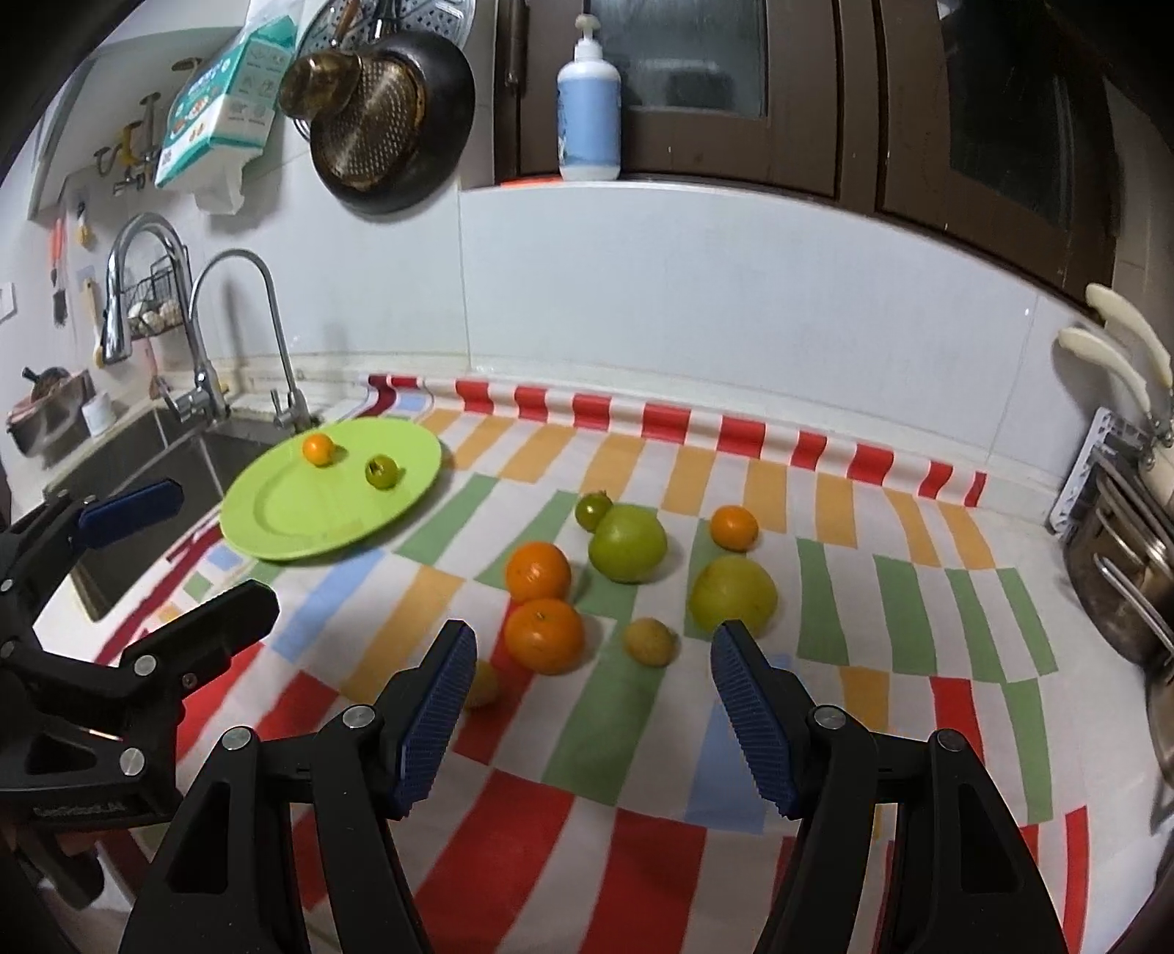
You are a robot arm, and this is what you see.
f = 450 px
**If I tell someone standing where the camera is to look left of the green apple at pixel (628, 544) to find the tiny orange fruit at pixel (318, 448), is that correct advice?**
yes

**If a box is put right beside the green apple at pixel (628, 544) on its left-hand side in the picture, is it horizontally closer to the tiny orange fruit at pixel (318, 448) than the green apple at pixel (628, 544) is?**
yes

